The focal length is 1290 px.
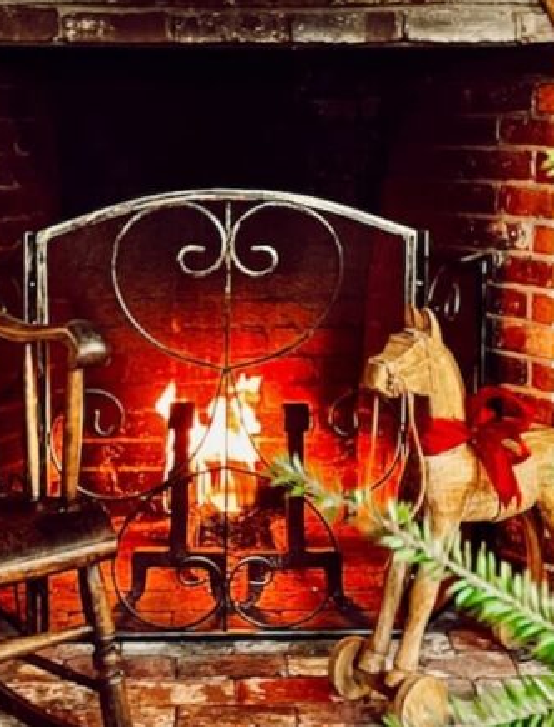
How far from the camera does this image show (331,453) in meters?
2.93

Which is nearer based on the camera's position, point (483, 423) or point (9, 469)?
point (483, 423)

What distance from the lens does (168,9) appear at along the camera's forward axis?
2409 mm

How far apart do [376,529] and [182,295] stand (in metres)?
2.17

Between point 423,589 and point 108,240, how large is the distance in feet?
3.54

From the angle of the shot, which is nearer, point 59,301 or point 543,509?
point 543,509

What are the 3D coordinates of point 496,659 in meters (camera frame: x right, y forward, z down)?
(0.41, 2.50, 0.54)

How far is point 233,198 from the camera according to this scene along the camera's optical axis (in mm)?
2310

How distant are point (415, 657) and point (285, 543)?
613 mm

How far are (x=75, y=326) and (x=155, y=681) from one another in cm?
76

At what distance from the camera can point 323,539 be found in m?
2.82

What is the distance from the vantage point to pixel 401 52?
273cm

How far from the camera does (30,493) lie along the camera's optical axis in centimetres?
213

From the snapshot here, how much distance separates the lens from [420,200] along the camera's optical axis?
2882mm

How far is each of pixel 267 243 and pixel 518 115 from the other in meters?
0.65

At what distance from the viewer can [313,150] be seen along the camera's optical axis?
2.94 m

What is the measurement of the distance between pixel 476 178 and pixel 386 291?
1.10ft

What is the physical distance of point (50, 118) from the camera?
2.89 meters

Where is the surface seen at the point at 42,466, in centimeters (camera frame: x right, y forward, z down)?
(-38, 214, 17)

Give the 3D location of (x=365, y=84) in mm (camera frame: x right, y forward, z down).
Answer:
(202, 2910, -638)
